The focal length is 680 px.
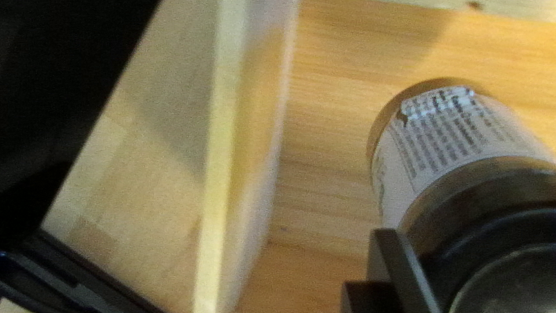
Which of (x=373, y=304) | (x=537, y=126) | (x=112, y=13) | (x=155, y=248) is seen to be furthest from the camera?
(x=112, y=13)

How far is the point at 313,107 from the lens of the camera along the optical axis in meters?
0.33

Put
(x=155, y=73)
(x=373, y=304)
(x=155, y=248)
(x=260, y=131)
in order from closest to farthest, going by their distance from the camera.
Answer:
(x=373, y=304) → (x=260, y=131) → (x=155, y=73) → (x=155, y=248)

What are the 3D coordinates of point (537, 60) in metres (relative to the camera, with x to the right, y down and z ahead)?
(0.115, -0.042, 0.312)

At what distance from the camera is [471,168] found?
0.587ft

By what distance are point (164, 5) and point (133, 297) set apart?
0.534ft

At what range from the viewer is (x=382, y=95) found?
0.33m

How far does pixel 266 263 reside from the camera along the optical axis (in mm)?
326

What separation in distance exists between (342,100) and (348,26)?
34mm

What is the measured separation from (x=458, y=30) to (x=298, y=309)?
14.4 cm

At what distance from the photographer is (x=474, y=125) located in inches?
8.22

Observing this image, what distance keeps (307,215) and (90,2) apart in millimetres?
361

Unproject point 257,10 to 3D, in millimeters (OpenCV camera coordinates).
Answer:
(-7, -47, 226)

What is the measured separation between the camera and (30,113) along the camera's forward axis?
624 millimetres

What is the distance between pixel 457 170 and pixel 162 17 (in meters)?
0.21

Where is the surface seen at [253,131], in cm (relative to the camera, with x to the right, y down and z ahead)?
(-0.9, -0.9, 25.5)

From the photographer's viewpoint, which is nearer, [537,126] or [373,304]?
[373,304]

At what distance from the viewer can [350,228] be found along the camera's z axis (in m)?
0.34

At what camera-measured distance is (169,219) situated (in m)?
0.37

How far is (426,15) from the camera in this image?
31.5cm

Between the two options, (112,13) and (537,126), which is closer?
(537,126)

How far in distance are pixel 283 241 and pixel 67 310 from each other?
4.78 inches
